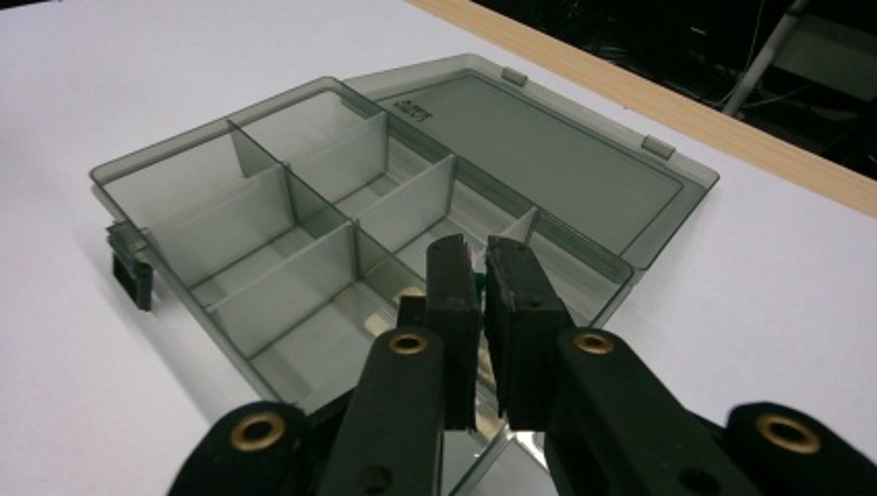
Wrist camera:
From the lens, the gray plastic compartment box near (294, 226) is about 0.23 m away.
